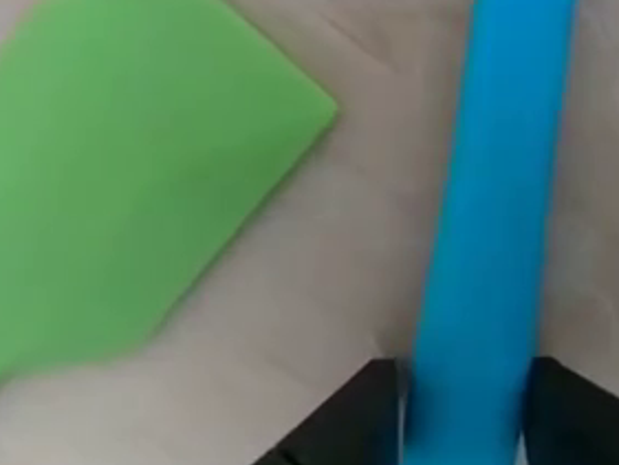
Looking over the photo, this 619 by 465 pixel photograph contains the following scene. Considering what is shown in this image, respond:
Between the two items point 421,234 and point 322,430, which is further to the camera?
point 421,234

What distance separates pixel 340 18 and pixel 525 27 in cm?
2.4

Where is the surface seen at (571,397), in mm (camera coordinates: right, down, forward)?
(32, 20, 83)

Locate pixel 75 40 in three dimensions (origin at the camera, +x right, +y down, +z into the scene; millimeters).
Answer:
(-30, -25, 98)

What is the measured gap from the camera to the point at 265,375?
10.7 cm

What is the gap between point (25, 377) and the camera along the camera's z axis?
0.371 feet

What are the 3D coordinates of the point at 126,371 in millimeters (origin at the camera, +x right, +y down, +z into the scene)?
(-27, 21, 111)

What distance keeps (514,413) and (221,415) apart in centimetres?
4.4

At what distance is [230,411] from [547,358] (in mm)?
48

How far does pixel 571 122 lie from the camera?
0.291 ft

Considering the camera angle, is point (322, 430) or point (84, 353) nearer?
point (322, 430)

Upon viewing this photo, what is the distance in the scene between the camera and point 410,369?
9.9cm

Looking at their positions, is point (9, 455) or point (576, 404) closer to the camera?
point (576, 404)

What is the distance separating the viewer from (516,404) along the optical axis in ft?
0.303

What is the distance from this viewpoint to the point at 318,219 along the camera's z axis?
100mm

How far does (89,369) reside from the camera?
0.365 feet

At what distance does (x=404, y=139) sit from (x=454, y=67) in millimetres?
11

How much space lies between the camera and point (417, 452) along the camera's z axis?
9.5 cm

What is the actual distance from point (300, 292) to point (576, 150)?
4.3cm

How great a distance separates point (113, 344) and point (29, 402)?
0.059 feet

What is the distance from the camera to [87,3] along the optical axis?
0.097 metres
